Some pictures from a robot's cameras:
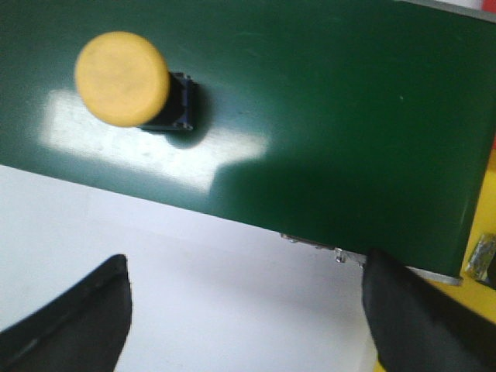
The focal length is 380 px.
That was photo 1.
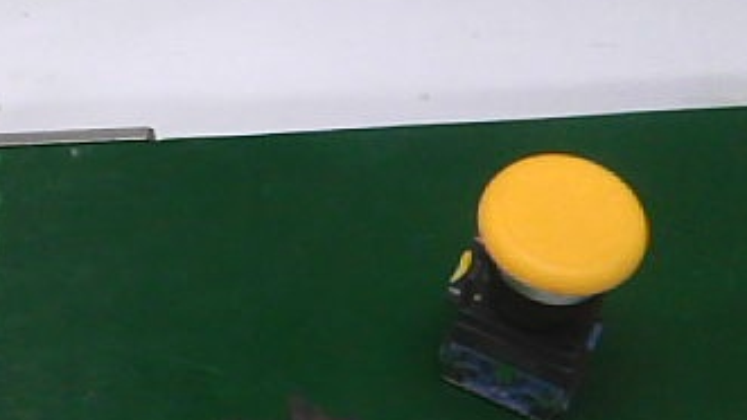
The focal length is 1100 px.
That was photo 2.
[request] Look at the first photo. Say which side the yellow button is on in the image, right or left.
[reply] left
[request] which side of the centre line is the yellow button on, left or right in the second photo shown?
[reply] right
